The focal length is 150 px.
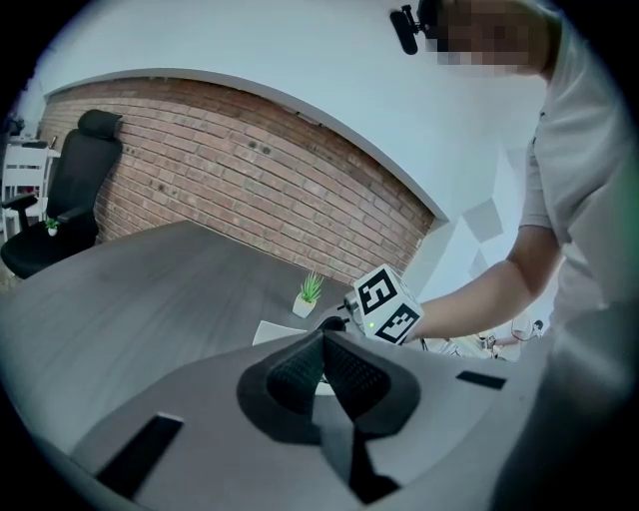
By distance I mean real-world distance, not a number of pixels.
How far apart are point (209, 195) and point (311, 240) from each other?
0.54 meters

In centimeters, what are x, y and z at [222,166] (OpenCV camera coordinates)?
(-44.7, -41.4, 55.8)

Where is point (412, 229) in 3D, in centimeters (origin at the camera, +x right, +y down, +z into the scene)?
(58.6, -17.3, 85.6)

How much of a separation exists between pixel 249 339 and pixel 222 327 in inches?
2.26

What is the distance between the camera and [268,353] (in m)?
0.07

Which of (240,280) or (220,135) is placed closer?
(240,280)

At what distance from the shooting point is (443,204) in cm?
69.7

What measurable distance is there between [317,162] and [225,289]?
2.127 ft

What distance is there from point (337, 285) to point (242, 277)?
0.49 meters

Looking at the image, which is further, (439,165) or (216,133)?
(439,165)

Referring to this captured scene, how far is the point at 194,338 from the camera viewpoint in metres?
0.19

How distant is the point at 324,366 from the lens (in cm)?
9.7

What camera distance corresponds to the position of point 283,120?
21.42 inches

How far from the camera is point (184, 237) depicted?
0.44 metres

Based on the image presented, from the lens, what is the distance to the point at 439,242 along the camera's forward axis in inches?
30.58

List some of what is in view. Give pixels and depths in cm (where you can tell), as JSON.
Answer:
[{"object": "brick wall", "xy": [251, 191], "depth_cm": 62.4}, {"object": "black office chair", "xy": [75, 191]}]

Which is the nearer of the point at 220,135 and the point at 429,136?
the point at 220,135

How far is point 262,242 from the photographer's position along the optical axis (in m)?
0.71
